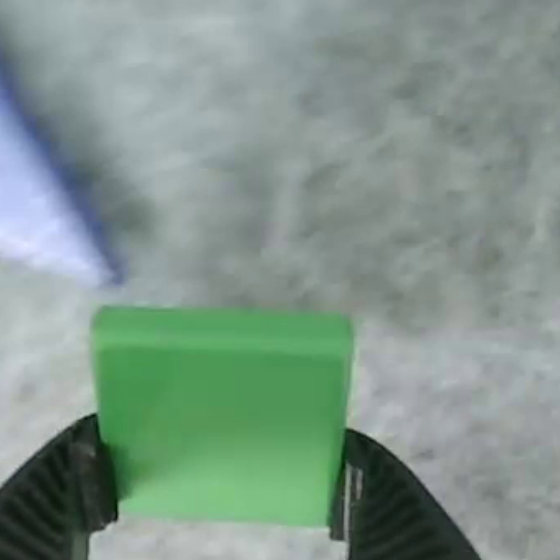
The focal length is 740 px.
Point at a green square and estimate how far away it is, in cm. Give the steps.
Pixel: (222, 402)
Edges: (99, 409), (345, 421)
Size in the image = sqrt((345 - 99)^2 + (421 - 409)^2) = 246 px
Real size: about 3.5 cm
Distance from the camera = focal length * real size / size in the image = 740 * 3.5 / 246 = 10.5 cm
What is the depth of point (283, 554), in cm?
17.2
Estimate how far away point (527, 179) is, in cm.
12.5
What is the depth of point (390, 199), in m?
0.128
